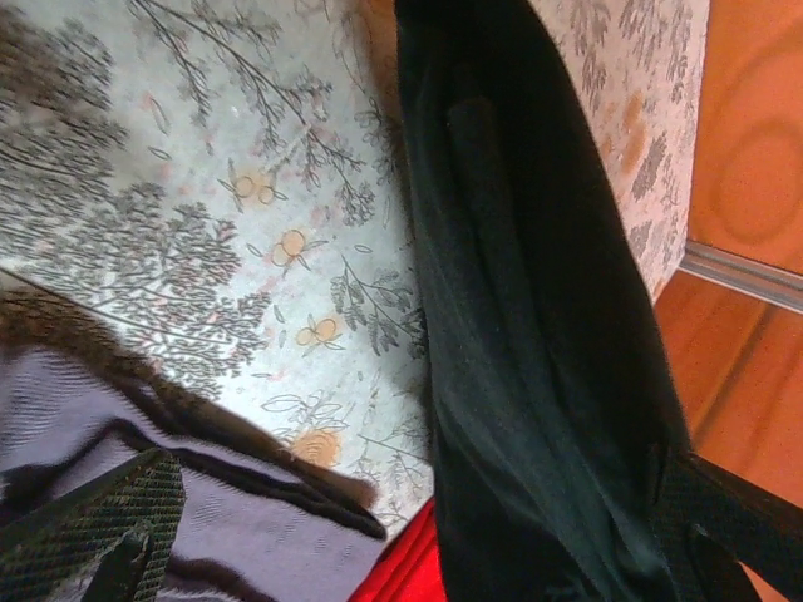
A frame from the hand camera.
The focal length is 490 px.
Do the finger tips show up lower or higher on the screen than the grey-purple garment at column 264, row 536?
The finger tips are higher in the 2D image.

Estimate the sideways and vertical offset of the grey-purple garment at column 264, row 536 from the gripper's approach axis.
Move the gripper 6.0 cm left and 10.7 cm down.

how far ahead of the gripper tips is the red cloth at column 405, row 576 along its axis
I'd say 15.6 cm.

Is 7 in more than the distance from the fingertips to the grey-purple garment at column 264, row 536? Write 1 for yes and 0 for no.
1

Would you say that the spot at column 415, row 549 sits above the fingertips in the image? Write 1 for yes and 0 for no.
0.

